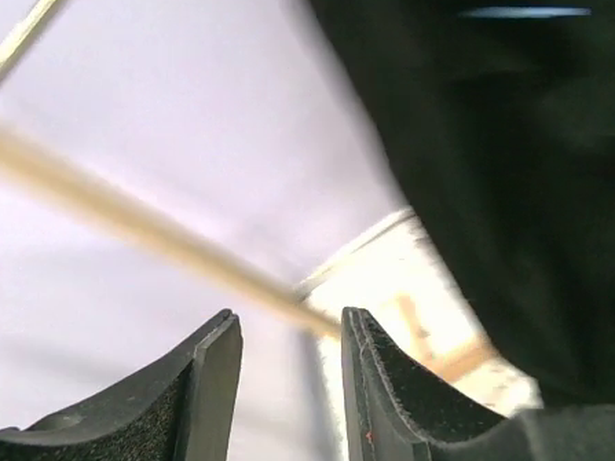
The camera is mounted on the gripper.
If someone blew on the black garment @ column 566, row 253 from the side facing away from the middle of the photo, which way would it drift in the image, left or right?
left
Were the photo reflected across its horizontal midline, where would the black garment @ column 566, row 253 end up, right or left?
right
